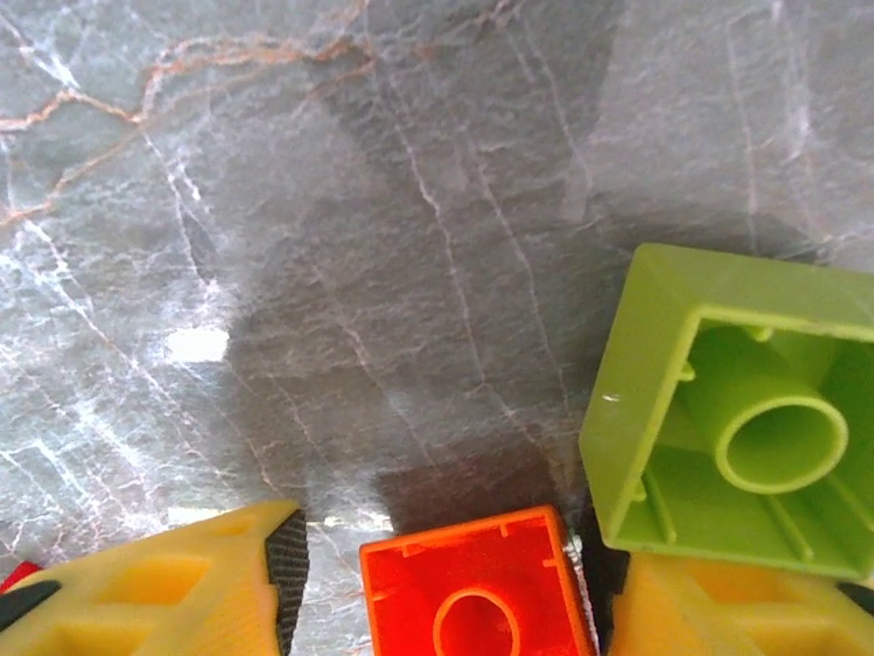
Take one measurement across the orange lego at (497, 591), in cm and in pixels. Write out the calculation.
Physical span ≈ 3.3 cm
Edge pixels: (369, 612), (576, 579)
Apparent span = √((576 - 369)² + (612 - 579)²) = 210 px
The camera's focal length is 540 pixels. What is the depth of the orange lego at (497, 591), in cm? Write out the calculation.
Depth = focal length · physical span / apparent span = 540 · 3.3 / 210 = 8.5 cm
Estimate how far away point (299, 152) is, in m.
0.07
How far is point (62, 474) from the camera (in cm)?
9.5
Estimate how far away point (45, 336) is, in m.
0.08
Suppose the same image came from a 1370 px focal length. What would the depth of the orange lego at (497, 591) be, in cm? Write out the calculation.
Depth = focal length · physical span / apparent span = 1370 · 3.3 / 210 = 21.5 cm
